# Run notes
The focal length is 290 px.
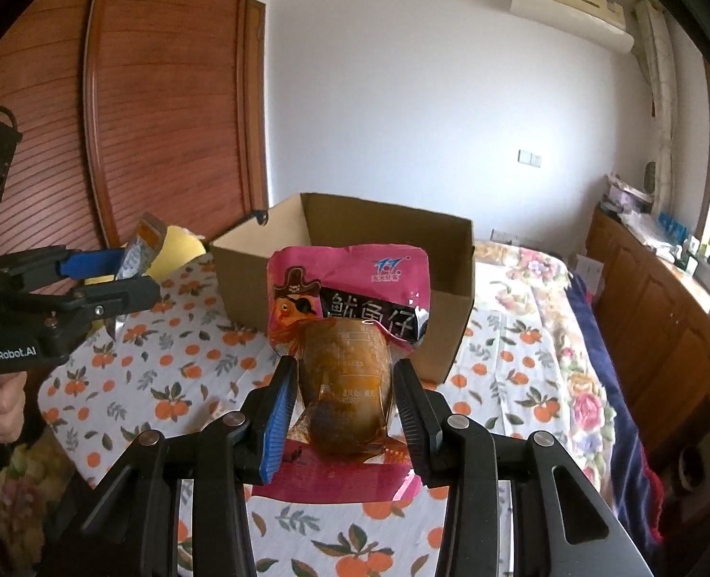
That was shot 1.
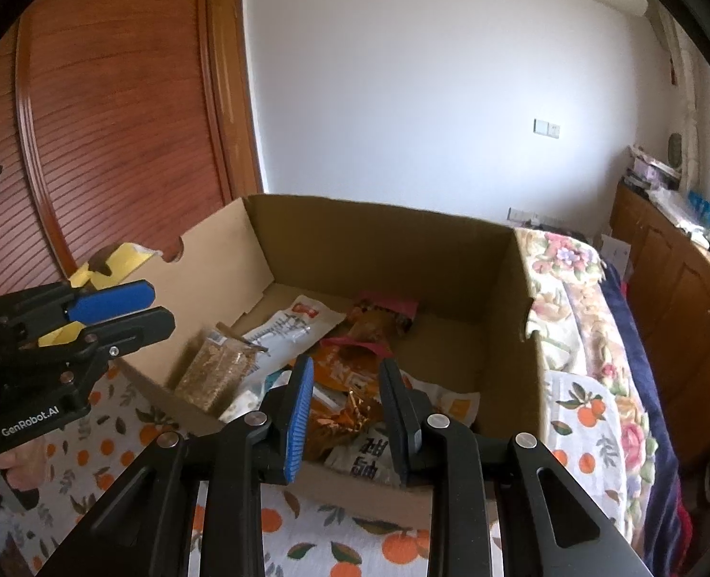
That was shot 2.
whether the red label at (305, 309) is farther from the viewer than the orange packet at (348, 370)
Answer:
yep
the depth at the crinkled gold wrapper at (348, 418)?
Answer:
20.3 cm
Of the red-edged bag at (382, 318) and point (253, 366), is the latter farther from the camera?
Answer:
nope
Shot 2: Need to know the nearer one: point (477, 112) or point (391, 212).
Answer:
point (391, 212)
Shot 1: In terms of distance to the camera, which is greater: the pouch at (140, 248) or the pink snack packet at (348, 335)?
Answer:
the pouch
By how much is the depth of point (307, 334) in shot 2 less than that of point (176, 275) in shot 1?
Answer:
19.6 cm
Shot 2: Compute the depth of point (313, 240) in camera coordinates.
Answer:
32.3 cm
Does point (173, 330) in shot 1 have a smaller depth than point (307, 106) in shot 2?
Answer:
yep
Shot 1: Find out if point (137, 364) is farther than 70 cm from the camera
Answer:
nope
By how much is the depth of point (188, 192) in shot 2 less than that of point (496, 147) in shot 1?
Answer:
74.0 cm
